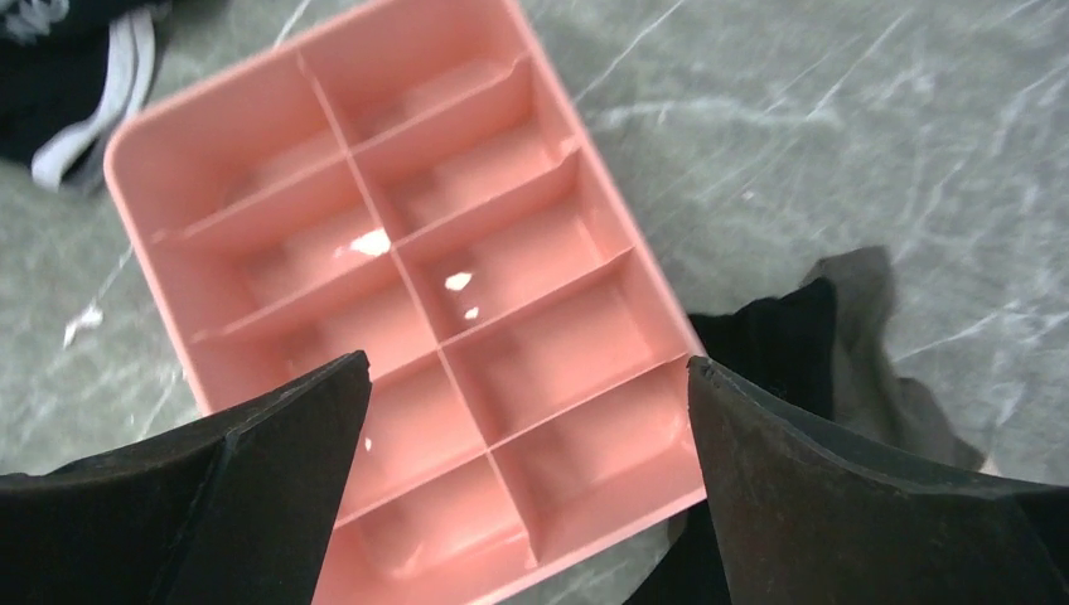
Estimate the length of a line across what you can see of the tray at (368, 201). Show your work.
Actual size ≈ 30.1 cm
Edge pixels: (284, 46), (548, 575)
Size in the image = √((548 − 284)² + (575 − 46)²) = 591 px
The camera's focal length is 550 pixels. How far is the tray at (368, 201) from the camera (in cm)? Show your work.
Distance = focal length × actual size / size in the image = 550 × 30.1 / 591 = 28.0 cm
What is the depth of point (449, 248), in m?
0.351
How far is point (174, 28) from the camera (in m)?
0.385
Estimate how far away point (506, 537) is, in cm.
33.9
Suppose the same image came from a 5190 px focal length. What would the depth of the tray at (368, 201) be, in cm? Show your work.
Distance = focal length × actual size / size in the image = 5190 × 30.1 / 591 = 264.3 cm
